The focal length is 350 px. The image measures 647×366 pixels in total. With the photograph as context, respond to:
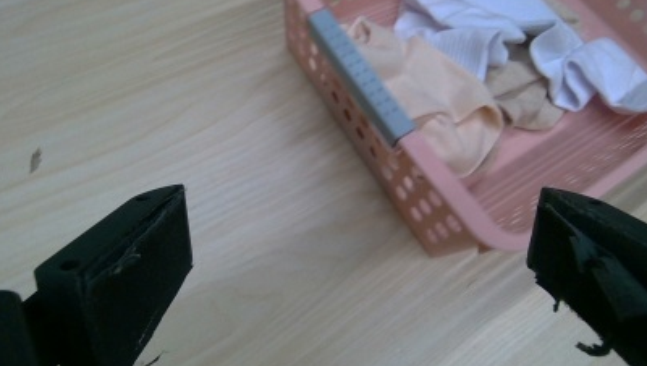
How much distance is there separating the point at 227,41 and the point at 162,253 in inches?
9.10

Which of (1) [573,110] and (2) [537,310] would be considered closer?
(2) [537,310]

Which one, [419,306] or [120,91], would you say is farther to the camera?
[120,91]

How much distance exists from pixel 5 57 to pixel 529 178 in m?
0.38

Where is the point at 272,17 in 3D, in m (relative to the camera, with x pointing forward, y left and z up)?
(0.279, 0.041, 0.133)

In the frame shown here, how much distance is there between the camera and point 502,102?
24.0cm

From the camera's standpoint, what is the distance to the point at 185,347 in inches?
7.46

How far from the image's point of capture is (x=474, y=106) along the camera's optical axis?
0.702ft

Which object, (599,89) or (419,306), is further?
(599,89)

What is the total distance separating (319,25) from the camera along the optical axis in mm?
172

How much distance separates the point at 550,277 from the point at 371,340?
0.458 ft

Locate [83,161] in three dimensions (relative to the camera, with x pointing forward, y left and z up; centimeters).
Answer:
(22.1, 15.2, 1.4)

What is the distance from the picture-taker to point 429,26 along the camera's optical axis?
26.1 centimetres

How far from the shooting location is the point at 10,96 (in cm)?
23.3

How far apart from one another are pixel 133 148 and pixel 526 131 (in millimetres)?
276

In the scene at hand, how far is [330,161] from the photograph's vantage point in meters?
0.24

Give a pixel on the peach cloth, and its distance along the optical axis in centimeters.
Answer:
(437, 107), 20.9 centimeters

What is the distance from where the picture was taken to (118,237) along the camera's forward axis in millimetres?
65
